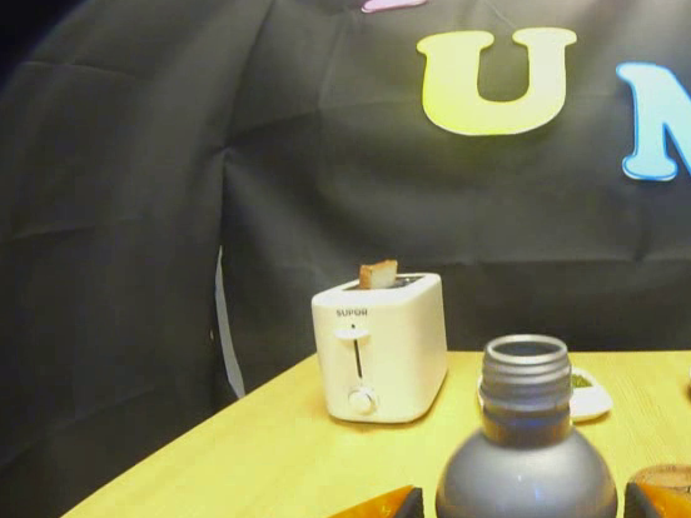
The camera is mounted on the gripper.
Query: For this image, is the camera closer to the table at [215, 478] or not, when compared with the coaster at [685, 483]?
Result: no
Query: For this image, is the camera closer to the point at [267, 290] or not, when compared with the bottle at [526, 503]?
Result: no
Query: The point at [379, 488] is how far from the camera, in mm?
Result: About 299 millimeters.
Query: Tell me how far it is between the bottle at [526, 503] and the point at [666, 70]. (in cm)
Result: My estimate is 90.6 centimeters.
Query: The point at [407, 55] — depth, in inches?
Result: The point at [407, 55] sits about 30.7 inches away.
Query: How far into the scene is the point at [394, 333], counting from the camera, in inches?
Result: Somewhere near 15.9 inches.
